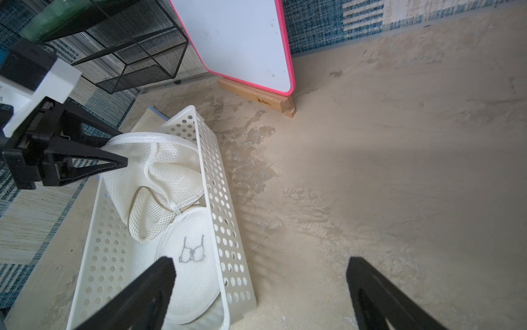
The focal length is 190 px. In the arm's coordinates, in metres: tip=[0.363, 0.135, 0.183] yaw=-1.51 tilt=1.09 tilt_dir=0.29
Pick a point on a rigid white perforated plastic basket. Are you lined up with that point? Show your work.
Rigid white perforated plastic basket: pixel (114, 257)
Spot straight below the gripper: (317, 283)
Offset right in the image ≈ -0.332 m
Offset up in the image ≈ 0.037 m
Image right, in the arm's axes = (cos(yaw), sin(yaw)) = (cos(-1.51), sin(-1.51)) = (0.061, -0.998)
Image up, in the arm's axes = (-sin(yaw), cos(yaw)) = (0.998, 0.061)
Move = offset right · image right + offset up · image up = -0.332 · (0.061, -0.998) + 0.037 · (0.998, 0.061) = (0.017, 0.334) m
Target = tip + move = (0.363, 0.135) + (0.017, 0.334) = (0.380, 0.469) m
Length of the move = √(0.017² + 0.334²) = 0.334 m
Lined up (within 0.02 m)? 0.334 ≥ 0.02, so no
